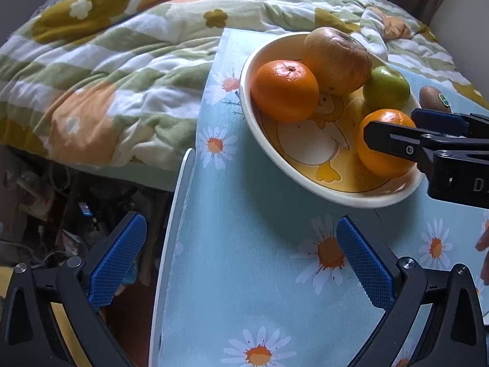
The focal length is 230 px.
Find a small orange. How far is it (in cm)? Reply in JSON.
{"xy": [283, 88], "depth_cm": 16.3}
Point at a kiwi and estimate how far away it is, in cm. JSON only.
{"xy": [432, 99], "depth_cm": 21.0}
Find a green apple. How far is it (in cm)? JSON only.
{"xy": [385, 90], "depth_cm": 17.9}
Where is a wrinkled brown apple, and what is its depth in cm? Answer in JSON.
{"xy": [340, 65], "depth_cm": 17.1}
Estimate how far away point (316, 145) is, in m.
0.190
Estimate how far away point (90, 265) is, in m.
0.061
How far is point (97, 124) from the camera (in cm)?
41.2
